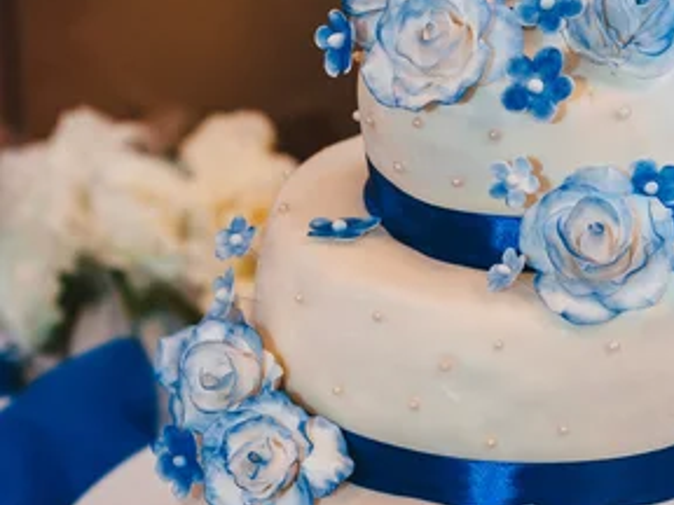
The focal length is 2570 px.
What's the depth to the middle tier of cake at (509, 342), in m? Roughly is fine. 1.13 meters
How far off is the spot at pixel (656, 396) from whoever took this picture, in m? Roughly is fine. 1.15 meters
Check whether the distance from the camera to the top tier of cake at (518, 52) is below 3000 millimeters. yes
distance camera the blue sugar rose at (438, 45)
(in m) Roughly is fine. 1.11 meters
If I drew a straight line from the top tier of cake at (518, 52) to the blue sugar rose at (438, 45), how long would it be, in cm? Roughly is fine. 4 centimeters
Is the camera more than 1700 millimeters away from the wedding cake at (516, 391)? no
